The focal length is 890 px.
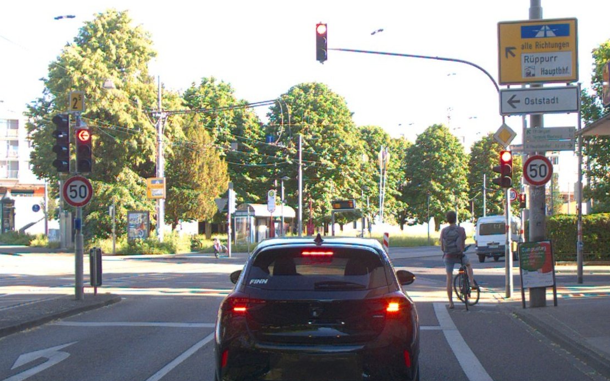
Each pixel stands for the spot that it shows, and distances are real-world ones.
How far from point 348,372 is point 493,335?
6.79 m

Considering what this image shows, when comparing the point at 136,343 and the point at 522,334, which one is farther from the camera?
the point at 522,334

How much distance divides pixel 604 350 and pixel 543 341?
1982 mm

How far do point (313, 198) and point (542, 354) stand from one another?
65224mm

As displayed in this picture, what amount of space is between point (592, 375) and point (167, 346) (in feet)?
17.8

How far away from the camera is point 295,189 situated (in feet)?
257

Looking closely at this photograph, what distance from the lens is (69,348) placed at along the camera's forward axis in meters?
11.5

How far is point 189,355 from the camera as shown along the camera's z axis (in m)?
11.0

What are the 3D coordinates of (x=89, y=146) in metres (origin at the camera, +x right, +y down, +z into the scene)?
(-13.83, -2.66, 58.47)

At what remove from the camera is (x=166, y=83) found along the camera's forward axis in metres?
65.6

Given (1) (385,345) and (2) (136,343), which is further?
(2) (136,343)

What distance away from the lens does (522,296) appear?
2038cm

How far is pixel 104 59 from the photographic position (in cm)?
5946

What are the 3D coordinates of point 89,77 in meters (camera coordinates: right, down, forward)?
(-13.49, -6.77, 57.14)

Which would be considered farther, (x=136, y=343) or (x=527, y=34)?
(x=527, y=34)

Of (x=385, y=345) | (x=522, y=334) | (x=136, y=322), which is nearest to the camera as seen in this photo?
(x=385, y=345)

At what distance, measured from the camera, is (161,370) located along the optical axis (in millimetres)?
9705

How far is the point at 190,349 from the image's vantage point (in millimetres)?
11508

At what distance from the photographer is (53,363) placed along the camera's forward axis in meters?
10.3

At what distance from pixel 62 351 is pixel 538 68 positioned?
10.7 m

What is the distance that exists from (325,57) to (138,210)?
138 feet

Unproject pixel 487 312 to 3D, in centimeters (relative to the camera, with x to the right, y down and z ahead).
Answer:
(345, 219, 1667)

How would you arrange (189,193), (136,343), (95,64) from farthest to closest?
(189,193) → (95,64) → (136,343)
